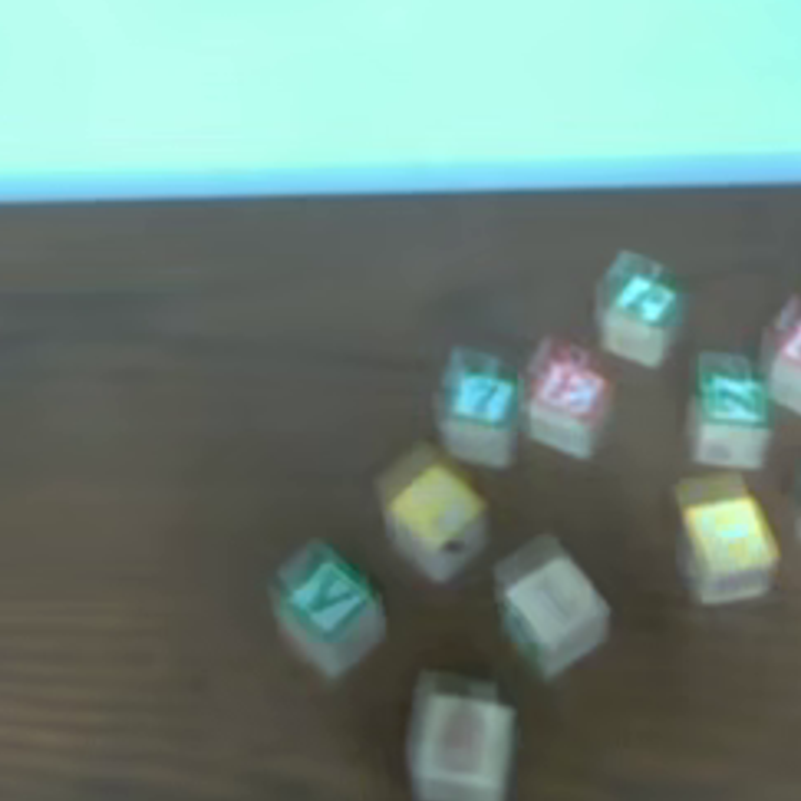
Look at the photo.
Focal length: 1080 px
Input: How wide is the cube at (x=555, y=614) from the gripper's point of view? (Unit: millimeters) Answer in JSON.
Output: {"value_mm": 38}
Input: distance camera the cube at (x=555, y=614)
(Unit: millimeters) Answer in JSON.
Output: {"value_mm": 417}
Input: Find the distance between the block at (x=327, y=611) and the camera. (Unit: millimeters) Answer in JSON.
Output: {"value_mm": 425}
